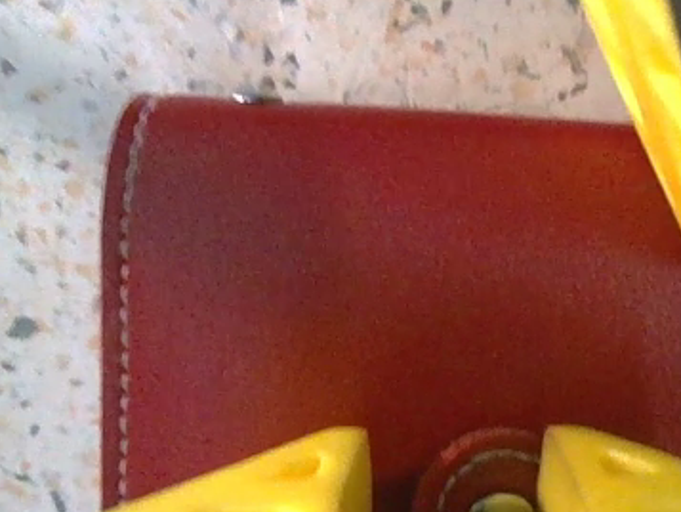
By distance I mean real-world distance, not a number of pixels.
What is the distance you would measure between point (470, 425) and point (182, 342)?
0.040 meters

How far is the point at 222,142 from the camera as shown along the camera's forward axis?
101mm

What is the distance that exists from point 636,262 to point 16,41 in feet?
0.321

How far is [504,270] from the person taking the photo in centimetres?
9.5

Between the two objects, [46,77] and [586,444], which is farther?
[46,77]

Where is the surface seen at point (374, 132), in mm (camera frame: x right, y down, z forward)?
(5, -16, 97)

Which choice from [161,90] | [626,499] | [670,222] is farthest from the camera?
[161,90]

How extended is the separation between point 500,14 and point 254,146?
3.9 cm

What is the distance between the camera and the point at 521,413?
9.7cm

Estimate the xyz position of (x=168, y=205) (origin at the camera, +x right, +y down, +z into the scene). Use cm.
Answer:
(-2.2, -0.7, 10.3)

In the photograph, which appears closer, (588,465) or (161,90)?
(588,465)

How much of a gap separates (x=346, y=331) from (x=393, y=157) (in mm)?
24

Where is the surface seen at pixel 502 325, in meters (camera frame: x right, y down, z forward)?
(0.021, 0.009, 0.096)

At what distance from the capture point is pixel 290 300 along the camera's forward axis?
101 mm

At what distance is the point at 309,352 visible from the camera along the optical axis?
10.1 cm

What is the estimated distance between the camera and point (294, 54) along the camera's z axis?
0.360ft

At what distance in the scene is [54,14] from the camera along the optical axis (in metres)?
0.117

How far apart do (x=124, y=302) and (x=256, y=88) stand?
1.39 inches

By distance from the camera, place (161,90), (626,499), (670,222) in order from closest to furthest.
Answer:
(626,499)
(670,222)
(161,90)

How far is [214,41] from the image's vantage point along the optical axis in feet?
0.368

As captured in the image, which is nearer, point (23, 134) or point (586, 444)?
point (586, 444)

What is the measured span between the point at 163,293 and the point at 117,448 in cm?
2.2

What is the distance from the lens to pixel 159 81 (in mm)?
115
